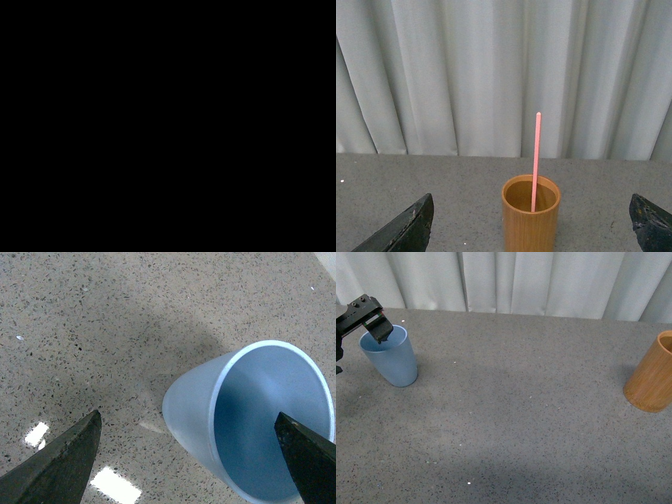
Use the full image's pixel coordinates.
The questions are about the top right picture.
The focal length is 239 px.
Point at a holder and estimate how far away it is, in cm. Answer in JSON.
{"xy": [531, 223], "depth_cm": 31.1}
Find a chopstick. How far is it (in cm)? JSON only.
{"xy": [535, 160], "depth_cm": 35.9}
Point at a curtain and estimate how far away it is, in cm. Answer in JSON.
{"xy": [496, 72], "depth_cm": 52.1}
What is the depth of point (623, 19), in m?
0.480
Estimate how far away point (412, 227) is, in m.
0.080
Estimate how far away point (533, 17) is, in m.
0.503
